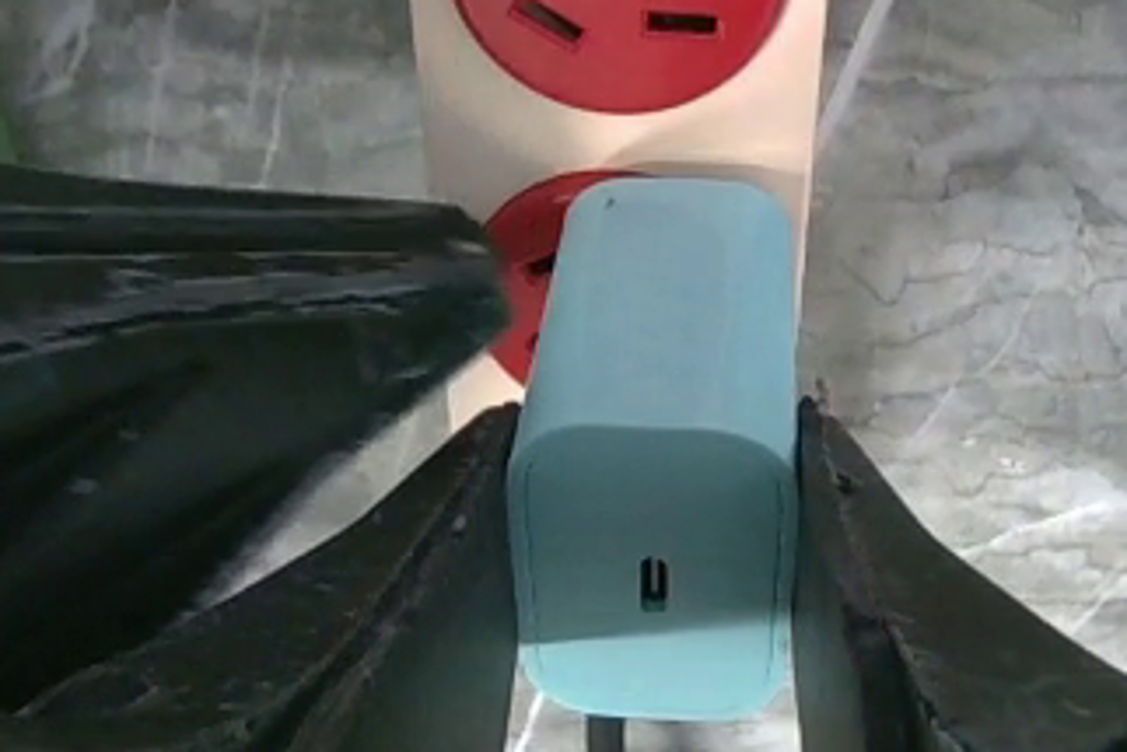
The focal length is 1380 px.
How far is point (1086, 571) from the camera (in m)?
0.220
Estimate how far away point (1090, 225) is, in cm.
18.6
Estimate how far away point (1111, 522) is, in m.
0.214
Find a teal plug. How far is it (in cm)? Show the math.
Position in the image: (652, 466)
Opposite edges: (512, 449), (792, 449)
Span in the image = 792 - 512 = 280 px
Real span ≈ 2.6 cm
Distance from the camera = focal length · real span / span in the image = 1380 · 2.6 / 280 = 12.8 cm
